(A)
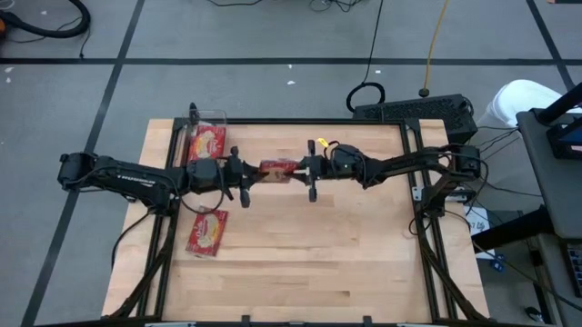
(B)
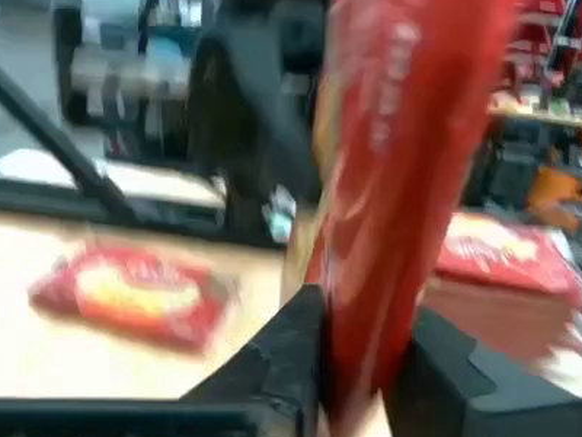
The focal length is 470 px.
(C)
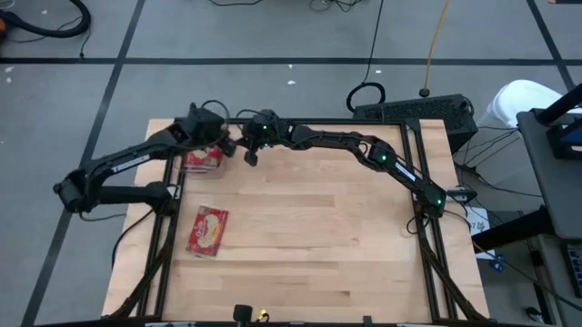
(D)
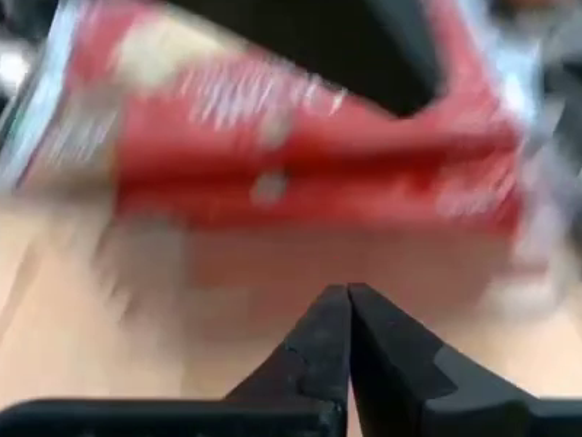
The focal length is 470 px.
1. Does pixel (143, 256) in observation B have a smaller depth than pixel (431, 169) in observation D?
No.
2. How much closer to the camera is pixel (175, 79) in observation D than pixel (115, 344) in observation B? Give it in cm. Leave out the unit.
20.8
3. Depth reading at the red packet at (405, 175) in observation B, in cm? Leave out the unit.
6.5
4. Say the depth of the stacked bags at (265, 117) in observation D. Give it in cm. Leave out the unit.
15.4
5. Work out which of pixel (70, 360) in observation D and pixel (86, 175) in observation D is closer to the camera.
pixel (86, 175) in observation D
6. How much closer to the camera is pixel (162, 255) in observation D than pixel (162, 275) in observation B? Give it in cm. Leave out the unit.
18.2
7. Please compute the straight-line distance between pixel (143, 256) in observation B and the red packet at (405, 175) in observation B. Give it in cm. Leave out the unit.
43.6
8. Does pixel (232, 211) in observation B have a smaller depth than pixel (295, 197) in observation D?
No.
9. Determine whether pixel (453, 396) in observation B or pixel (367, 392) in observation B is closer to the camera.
pixel (453, 396) in observation B
